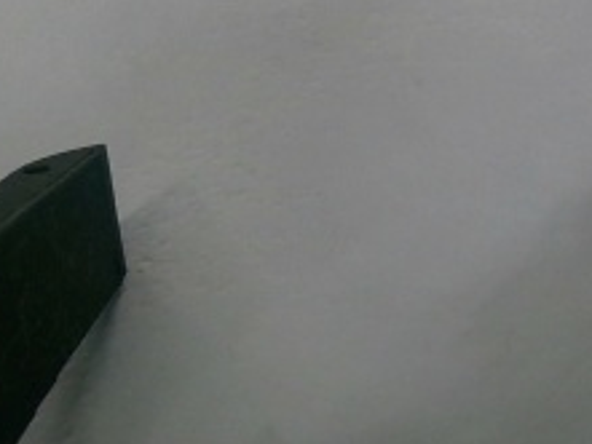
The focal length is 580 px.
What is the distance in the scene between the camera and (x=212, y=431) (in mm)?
92

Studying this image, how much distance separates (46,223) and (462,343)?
0.209 feet

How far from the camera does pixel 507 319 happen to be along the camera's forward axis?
0.310 ft

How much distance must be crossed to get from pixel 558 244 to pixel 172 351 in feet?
0.222

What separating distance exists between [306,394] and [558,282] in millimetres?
46

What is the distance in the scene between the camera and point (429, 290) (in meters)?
0.097

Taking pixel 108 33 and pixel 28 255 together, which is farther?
pixel 108 33

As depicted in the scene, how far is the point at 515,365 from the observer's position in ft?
0.301

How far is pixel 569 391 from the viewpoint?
0.294ft

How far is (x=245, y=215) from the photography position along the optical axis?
0.105m

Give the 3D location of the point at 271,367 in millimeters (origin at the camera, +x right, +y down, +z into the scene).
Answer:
(-3, 23, 95)

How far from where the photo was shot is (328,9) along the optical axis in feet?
0.392

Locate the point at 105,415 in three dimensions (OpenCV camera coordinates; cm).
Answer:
(-2.9, 3.0, 9.4)

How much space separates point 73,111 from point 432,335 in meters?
0.079

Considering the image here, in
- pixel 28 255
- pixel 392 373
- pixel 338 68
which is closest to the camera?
pixel 28 255

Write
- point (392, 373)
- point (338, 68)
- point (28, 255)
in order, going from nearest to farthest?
point (28, 255) < point (392, 373) < point (338, 68)

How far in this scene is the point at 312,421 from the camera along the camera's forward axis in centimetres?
9.1

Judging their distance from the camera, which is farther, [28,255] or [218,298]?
[218,298]

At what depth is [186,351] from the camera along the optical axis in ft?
0.318

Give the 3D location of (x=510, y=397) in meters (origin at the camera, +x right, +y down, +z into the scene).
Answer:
(0.034, 0.028, 0.090)

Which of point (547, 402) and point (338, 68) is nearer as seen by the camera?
point (547, 402)

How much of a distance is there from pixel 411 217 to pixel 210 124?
4.2cm
